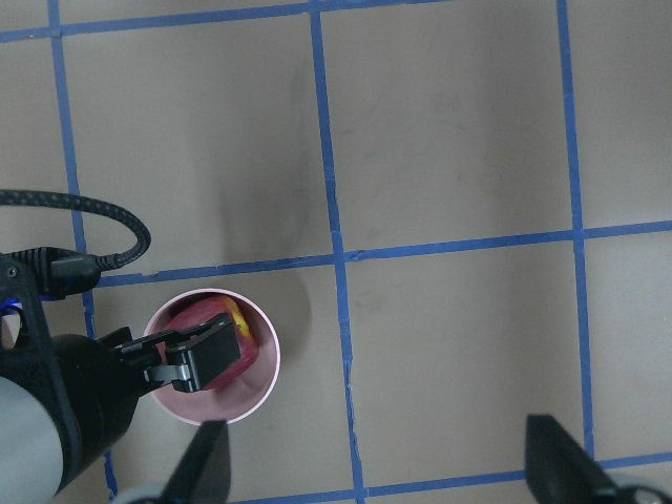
- distance camera the spot at pixel 434,192
Roughly is fine. Write numbers in words.
- Forty-six centimetres.
- Along the viewing direction, how far away is the spot at pixel 2,381? Roughly is fine. Write numbers in words.
- Twenty-two centimetres.
- quick q: the spot at pixel 483,117 under 30 centimetres from the cam? Reply YES or NO.
- NO.
- Quick one: depth of the spot at pixel 618,359? Roughly is fine. Write numbers in words.
- Forty-eight centimetres.
- Please give distance of the spot at pixel 434,192 from the spot at pixel 618,359. Roughly is fine. Write numbers in words.
- Twenty-five centimetres.
